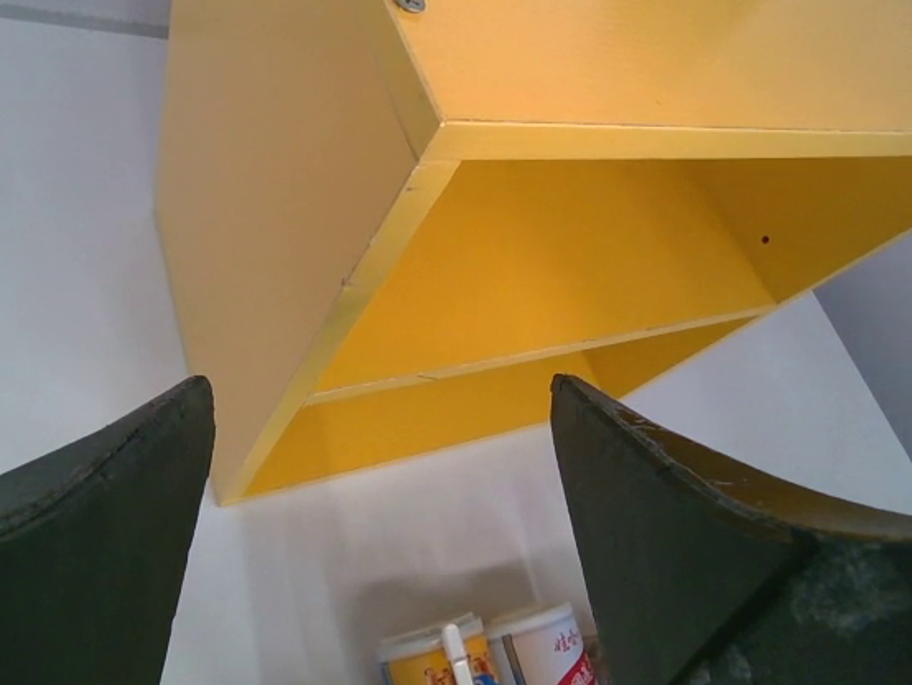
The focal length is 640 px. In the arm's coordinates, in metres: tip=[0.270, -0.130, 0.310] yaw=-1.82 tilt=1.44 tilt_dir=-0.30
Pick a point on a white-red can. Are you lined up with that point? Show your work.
White-red can: at (537, 641)
Where the gripper would land if it went straight down: (215, 589)
Error right in the picture ≈ 0.185 m
Error up in the picture ≈ -0.030 m
Picture right, in the arm's axes = (cos(yaw), sin(yaw)) = (cos(-1.82), sin(-1.82)) = (-0.247, -0.969)
Picture up, in the arm's axes = (-sin(yaw), cos(yaw)) = (0.969, -0.247)
Move = error right * picture right + error up * picture up = 0.185 * (-0.247, -0.969) + (-0.030) * (0.969, -0.247) = (-0.075, -0.172) m
Goal = tip + move = (0.270, -0.130) + (-0.075, -0.172) = (0.195, -0.302) m
Length of the move = sqrt((-0.075)^2 + (-0.172)^2) = 0.188 m
Lined up (within 0.02 m)? 0.188 >= 0.02, so no
